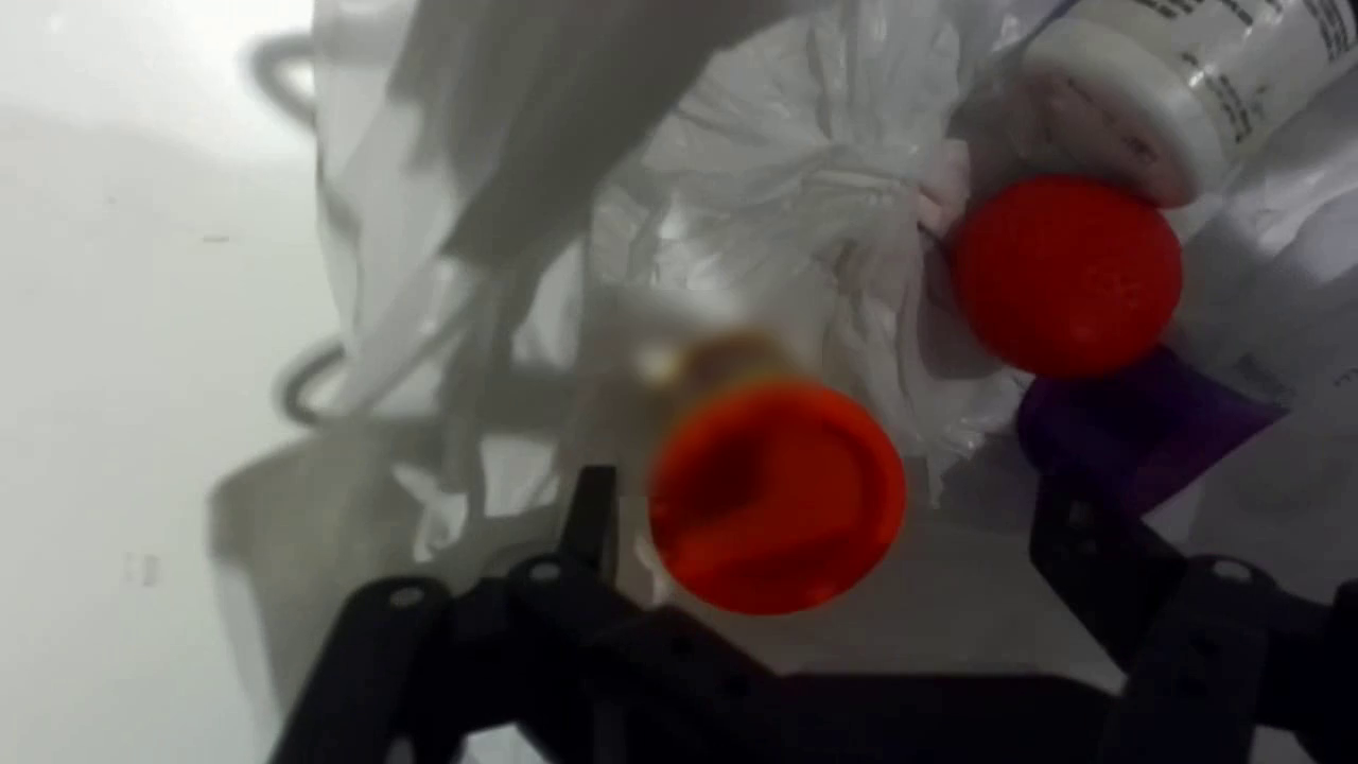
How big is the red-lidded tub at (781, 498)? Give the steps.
Actual size ≈ 4.7 cm
Edges: (691, 591), (830, 390)
Size in the image = √((830 - 691)² + (591 - 390)²) = 244 px
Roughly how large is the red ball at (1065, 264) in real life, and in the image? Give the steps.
Actual size ≈ 4.3 cm
Edges: (1065, 175), (1065, 378)
Size in the image = 378 - 175 = 203 px
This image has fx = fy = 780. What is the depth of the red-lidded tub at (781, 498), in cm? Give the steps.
Distance = focal length · actual size / size in the image = 780 · 4.7 / 244 = 15.0 cm
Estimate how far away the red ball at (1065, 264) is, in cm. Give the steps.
Distance = focal length · actual size / size in the image = 780 · 4.3 / 203 = 16.5 cm
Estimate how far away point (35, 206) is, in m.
0.164
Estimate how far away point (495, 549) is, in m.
0.207
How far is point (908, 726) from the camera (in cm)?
8.7
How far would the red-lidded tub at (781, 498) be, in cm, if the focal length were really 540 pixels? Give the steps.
Distance = focal length · actual size / size in the image = 540 · 4.7 / 244 = 10.4 cm
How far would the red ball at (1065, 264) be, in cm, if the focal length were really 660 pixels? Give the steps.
Distance = focal length · actual size / size in the image = 660 · 4.3 / 203 = 14.0 cm
